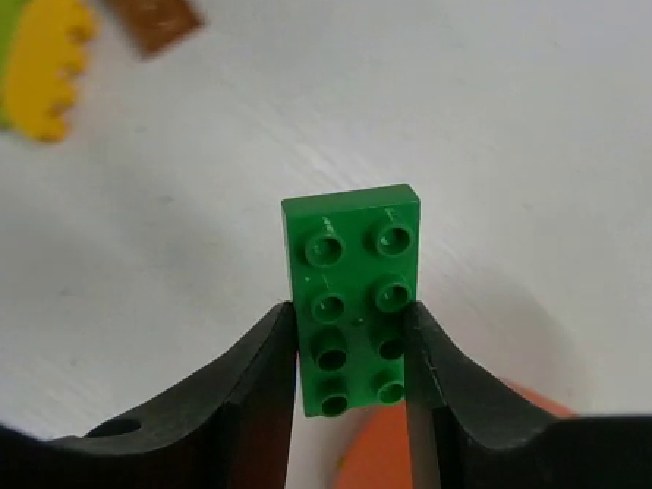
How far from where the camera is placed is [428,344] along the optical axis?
109 mm

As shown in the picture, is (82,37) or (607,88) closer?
(82,37)

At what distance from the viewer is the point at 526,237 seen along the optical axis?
1.114 feet

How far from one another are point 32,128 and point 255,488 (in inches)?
8.11

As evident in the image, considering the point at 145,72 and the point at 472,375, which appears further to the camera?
the point at 145,72

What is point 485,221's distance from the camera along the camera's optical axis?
331mm

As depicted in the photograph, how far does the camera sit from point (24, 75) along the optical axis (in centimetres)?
23.8

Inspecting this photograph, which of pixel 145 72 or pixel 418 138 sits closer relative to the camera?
pixel 145 72

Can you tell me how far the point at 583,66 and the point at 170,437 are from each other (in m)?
0.346

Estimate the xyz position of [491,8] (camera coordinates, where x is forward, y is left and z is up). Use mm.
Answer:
(319, -94, 134)

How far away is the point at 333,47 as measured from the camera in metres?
0.299

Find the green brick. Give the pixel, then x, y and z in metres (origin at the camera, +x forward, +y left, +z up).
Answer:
[350, 303], at (0.142, -0.006, -0.014)

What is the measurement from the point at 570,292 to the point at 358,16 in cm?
20.8

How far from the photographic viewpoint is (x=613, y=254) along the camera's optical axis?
1.172 feet

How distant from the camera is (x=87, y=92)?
27.3cm

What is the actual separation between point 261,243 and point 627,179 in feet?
0.772

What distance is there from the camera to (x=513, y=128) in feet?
1.083

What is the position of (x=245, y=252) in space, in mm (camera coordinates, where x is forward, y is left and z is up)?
(299, 40, -4)
